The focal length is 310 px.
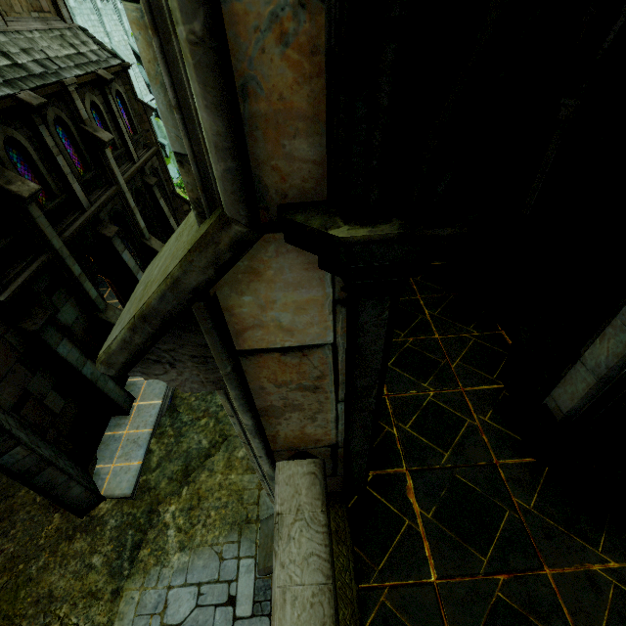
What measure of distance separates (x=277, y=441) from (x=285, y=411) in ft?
1.53

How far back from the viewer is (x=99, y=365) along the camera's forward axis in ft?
5.24

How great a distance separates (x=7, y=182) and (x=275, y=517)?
10.8 meters

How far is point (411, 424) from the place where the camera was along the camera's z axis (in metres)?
3.91

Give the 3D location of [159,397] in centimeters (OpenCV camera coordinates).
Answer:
(-584, 323, 1194)

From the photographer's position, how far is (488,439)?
3.71m

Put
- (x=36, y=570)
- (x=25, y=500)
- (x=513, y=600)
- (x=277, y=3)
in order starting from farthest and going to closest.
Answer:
(x=25, y=500), (x=36, y=570), (x=513, y=600), (x=277, y=3)

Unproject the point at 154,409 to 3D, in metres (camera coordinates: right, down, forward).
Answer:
(-5.88, 3.57, 11.59)

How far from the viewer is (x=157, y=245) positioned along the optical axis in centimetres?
1527

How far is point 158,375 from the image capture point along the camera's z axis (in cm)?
175

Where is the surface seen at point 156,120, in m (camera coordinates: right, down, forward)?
(-12.77, -15.63, 25.45)

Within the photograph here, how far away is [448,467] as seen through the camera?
3520 millimetres

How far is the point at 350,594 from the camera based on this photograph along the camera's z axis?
2766 mm

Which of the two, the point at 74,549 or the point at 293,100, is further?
the point at 74,549

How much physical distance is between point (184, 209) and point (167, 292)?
20.8 metres

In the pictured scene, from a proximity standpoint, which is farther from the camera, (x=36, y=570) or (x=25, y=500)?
(x=25, y=500)

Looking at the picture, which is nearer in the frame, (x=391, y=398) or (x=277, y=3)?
(x=277, y=3)

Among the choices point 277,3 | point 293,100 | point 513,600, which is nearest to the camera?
point 277,3

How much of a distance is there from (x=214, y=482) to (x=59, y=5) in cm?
1896

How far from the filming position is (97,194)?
39.7ft

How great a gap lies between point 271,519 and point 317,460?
17.8 feet

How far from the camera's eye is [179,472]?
1007cm

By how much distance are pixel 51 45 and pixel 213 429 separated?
49.0ft
